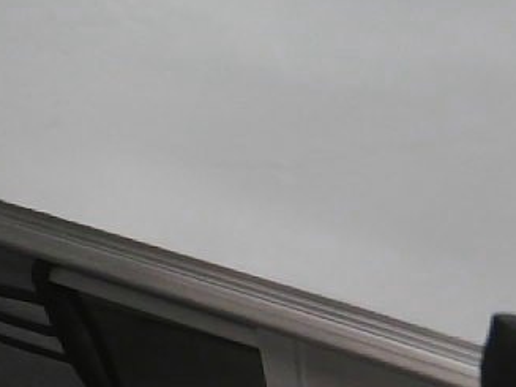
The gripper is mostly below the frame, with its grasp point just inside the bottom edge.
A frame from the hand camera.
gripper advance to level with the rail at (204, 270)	18.1 centimetres
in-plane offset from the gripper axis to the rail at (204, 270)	left: 1.3 centimetres, down: 7.8 centimetres
